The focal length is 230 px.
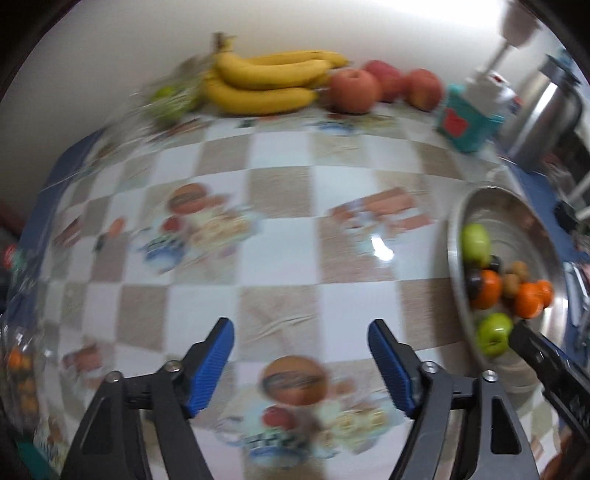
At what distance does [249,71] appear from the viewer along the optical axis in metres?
0.216

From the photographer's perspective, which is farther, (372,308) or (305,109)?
(305,109)

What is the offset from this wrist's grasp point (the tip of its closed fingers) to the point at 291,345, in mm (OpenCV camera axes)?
(-6, 31, 35)

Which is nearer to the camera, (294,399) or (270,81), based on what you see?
(294,399)

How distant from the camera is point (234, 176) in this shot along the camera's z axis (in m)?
0.222

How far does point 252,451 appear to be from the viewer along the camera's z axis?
0.426ft

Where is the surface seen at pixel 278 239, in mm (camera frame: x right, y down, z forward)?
(-18, -18, 197)

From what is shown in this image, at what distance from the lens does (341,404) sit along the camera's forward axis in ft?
0.481

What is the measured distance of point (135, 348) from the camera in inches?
6.32

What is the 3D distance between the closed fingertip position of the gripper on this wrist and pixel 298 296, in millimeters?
49

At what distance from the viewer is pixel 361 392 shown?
150 mm

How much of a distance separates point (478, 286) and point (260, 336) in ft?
0.603

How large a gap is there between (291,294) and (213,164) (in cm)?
17.3

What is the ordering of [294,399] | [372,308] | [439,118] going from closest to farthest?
[294,399], [372,308], [439,118]

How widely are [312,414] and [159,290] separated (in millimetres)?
171

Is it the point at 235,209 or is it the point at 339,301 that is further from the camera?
the point at 235,209

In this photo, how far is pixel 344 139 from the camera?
0.241m

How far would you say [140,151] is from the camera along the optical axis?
25.2 cm

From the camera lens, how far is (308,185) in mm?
215

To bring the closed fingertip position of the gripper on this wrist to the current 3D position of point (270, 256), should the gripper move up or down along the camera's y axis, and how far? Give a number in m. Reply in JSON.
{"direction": "up", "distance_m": 0.037}

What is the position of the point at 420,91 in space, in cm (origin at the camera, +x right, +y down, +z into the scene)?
(19.6, -27.3, 25.1)

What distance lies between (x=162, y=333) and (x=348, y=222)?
0.196 meters

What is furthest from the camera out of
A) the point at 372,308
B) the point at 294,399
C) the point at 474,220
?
the point at 474,220

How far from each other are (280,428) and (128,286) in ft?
0.641

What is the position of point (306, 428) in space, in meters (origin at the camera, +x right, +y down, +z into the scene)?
(0.006, 0.128, 0.139)

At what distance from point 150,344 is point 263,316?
112 mm

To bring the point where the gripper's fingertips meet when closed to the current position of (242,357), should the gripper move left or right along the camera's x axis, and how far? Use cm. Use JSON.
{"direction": "left", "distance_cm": 4.4}
